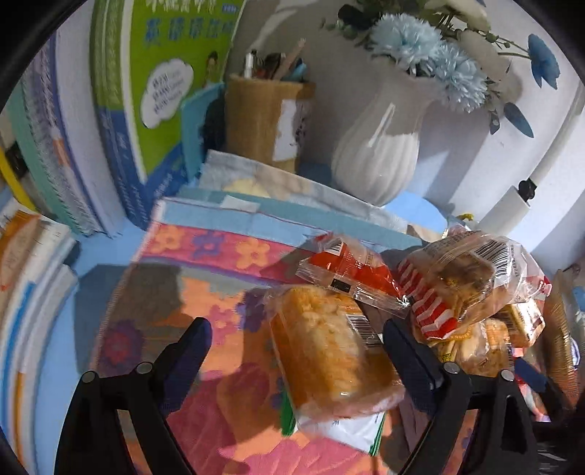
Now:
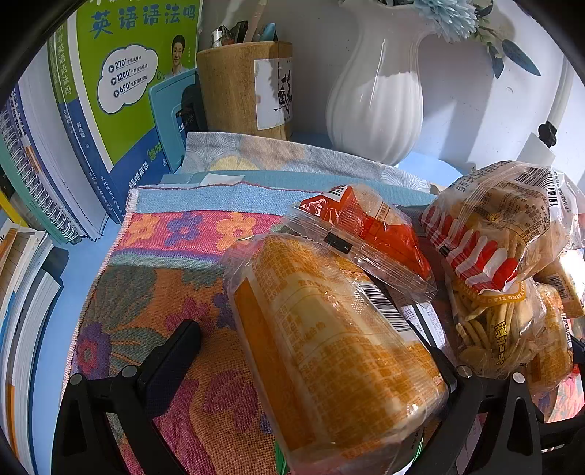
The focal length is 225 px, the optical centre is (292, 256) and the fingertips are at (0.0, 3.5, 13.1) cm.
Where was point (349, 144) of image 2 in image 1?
[349, 184]
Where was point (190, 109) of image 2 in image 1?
[211, 124]
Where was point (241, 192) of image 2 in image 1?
[258, 220]
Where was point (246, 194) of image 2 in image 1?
[262, 223]
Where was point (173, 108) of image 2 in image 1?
[198, 123]
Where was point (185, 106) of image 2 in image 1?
[207, 121]
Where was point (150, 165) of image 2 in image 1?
[173, 177]
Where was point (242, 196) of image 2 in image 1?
[259, 224]
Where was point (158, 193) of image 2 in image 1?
[183, 208]
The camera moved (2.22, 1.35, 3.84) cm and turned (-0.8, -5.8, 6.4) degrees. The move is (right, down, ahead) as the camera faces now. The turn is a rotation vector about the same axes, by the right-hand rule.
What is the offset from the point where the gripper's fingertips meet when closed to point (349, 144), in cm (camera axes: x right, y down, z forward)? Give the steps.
In image 1: (349, 184)
Lens distortion: too large to triangulate
Estimated depth ~ 17.2 cm
Right of the camera ~ 4.9 cm
Down from the camera ~ -9.7 cm
Offset = (right, down, depth) - fingertips = (4.9, -9.7, 17.2) - (0.0, 3.5, 13.1) = (4.9, -13.2, 4.1) cm
Between the fingers? no
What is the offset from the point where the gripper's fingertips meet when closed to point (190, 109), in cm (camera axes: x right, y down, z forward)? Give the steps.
In image 1: (211, 124)
Lens distortion: too large to triangulate
Estimated depth ~ 19.6 cm
Right of the camera ~ -11.6 cm
Down from the camera ~ -16.7 cm
Offset = (right, down, depth) - fingertips = (-11.6, -16.7, 19.6) - (0.0, 3.5, 13.1) = (-11.6, -20.2, 6.5) cm
Between the fingers? no
